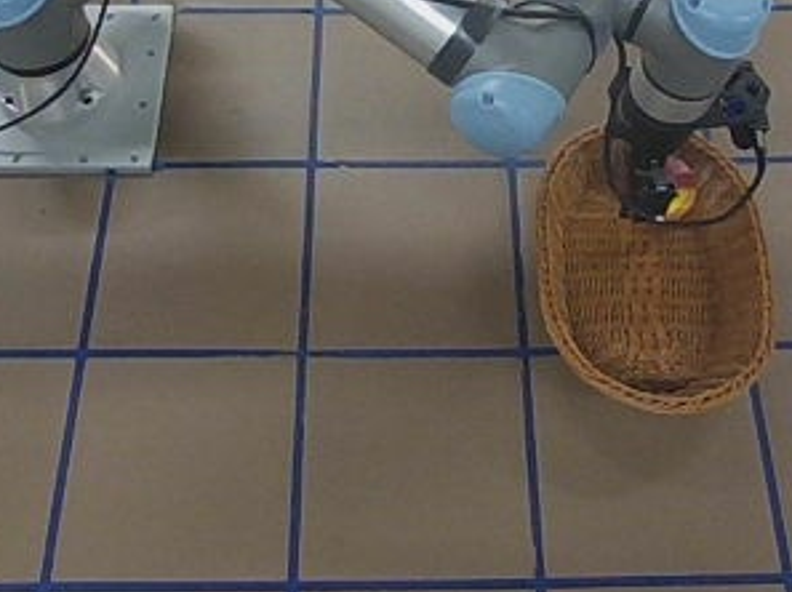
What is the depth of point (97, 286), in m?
1.100
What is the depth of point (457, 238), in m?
1.126
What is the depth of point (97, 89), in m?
1.188
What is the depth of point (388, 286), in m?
1.097
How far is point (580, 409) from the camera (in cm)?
102.5
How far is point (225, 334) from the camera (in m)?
1.072
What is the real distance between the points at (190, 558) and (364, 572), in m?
0.169
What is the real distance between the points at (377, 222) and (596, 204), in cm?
25.3
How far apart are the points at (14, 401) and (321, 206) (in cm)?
39.1
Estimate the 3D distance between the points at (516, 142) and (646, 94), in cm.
18.3
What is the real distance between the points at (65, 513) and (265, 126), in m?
0.493
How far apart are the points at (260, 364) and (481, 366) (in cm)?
23.7
